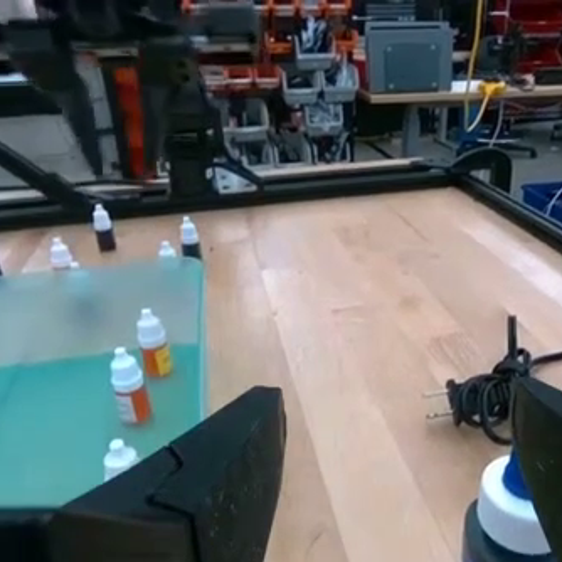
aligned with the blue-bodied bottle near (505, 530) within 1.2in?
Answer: No.
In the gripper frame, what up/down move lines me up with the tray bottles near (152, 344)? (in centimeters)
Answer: In the end effector's frame, the vertical correction needed to align with the tray bottles near (152, 344) is 10cm down.
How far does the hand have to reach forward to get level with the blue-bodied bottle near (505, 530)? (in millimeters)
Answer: The along-axis distance from the fingertips to the blue-bodied bottle near (505, 530) works out to 30mm.
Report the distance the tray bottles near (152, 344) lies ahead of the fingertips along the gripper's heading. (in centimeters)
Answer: The forward offset of the tray bottles near (152, 344) from the gripper's fingertips along the gripper's axis is 25cm.
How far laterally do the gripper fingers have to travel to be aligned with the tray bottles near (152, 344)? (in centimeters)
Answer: Laterally, the tray bottles near (152, 344) lies away from the gripper tips by 15cm to the left.
